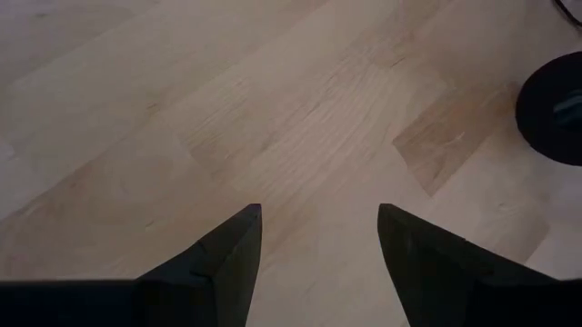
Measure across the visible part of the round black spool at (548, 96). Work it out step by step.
Real span ≈ 5.9 cm
Edge pixels: (548, 63), (548, 157)
Span in the image = 157 - 63 = 94 px
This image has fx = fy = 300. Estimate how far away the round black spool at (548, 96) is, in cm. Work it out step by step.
Depth = focal length · real span / span in the image = 300 · 5.9 / 94 = 18.8 cm
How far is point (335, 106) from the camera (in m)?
0.163
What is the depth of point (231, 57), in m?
0.147
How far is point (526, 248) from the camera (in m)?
0.203
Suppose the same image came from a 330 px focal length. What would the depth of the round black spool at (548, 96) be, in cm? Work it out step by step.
Depth = focal length · real span / span in the image = 330 · 5.9 / 94 = 20.7 cm
